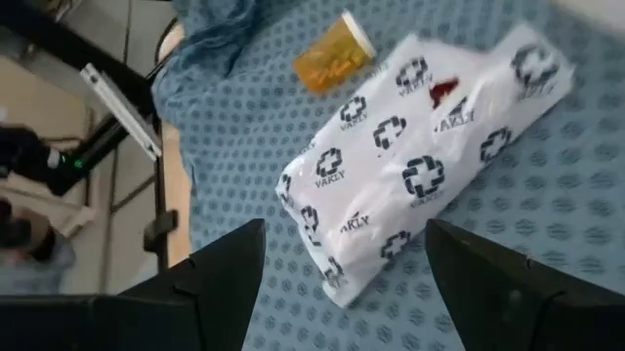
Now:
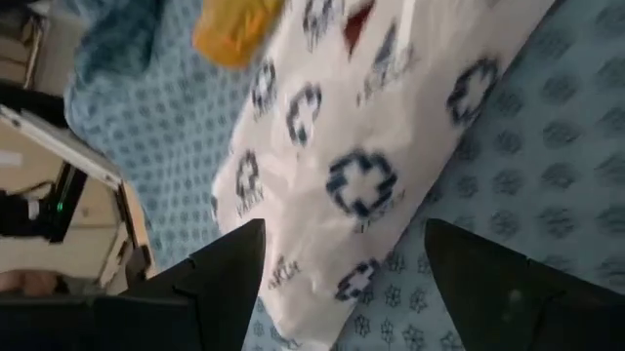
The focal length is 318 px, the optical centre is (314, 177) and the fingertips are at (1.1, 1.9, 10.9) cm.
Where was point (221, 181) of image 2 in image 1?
[297, 166]
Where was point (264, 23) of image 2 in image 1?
[347, 70]
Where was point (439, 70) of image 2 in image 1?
[483, 127]
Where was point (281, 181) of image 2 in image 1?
[363, 169]
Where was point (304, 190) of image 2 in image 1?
[384, 174]
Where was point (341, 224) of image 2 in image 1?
[404, 198]
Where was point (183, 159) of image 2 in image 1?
[242, 148]
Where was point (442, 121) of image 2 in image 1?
[475, 156]
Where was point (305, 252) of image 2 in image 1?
[376, 211]
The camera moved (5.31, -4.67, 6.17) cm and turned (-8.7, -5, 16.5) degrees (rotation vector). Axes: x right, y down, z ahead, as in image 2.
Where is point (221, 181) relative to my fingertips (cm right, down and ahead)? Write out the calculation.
In image 1: (297, 166)
Lens distortion: small
Corrected for the turn = (297, 166) rotated by (8.7, 5, -16.5) degrees = (315, 119)
Shift in x = 315 - 221 = 94 px
Pixels from centre = 315 - 314 = 1 px
Depth = (focal length · move right - pixels from centre · move ahead) / shift = (318 · 5.31 - 1 · 6.17) / 94 = (1688.58 - 6.17) / 94 = 1682.41 / 94 = 17.9 cm
Right of the camera = (x - centre x) · depth / focal length = (221 - 314) · 17.9 / 318 = -5.2 cm
Down from the camera = (y - centre y) · depth / focal length = (181 - 177) · 17.9 / 318 = 0.2 cm
Offset = (right, down, depth) - fingertips = (-5.2, 0.2, 17.9) - (1.1, 1.9, 10.9) = (-6.3, -1.7, 7.0) cm
Between the fingers? no
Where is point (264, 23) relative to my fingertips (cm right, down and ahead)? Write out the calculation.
In image 1: (347, 70)
Lens distortion: small
Corrected for the turn = (347, 70) rotated by (8.7, 5, -16.5) degrees = (337, 3)
Shift in x = 337 - 264 = 73 px
Pixels from centre = 337 - 314 = 23 px
Depth = (focal length · move right - pixels from centre · move ahead) / shift = (318 · 5.31 - 23 · 6.17) / 73 = (1688.58 - 141.91) / 73 = 1546.67 / 73 = 21.2 cm
Right of the camera = (x - centre x) · depth / focal length = (264 - 314) · 21.2 / 318 = -3.3 cm
Down from the camera = (y - centre y) · depth / focal length = (23 - 177) · 21.2 / 318 = -10.3 cm
Offset = (right, down, depth) - fingertips = (-3.3, -10.3, 21.2) - (1.1, 1.9, 10.9) = (-4.4, -12.2, 10.3) cm
Between the fingers? no
